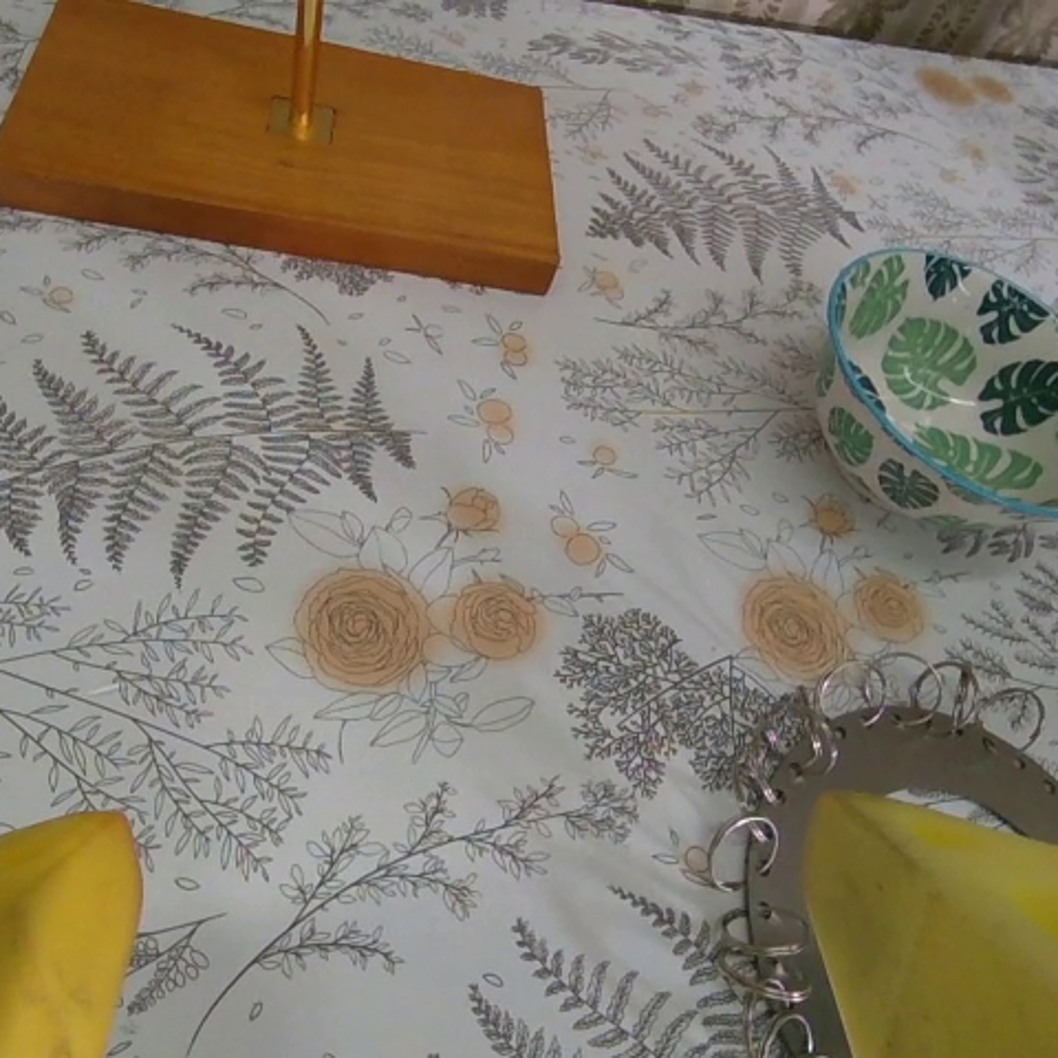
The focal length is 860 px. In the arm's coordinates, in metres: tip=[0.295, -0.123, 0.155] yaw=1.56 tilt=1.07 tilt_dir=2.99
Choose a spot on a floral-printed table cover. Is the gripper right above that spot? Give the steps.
Floral-printed table cover: at (406, 589)
Spot straight below the gripper: (334, 991)
Error right in the picture ≈ 0.014 m
Error up in the picture ≈ 0.111 m
Picture right, in the arm's axes = (cos(yaw), sin(yaw)) = (cos(1.56), sin(1.56)) = (0.011, 1.000)
Picture up, in the arm's axes = (-sin(yaw), cos(yaw)) = (-1.000, 0.011)
Move = error right × picture right + error up × picture up = 0.014 × (0.011, 1.000) + 0.111 × (-1.000, 0.011) = (-0.111, 0.015) m
Target = tip + move = (0.295, -0.123) + (-0.111, 0.015) = (0.184, -0.108) m
Length of the move = √((-0.111)² + 0.015²) = 0.112 m
Lined up (within 0.02 m)? 0.112 ≥ 0.02, so no
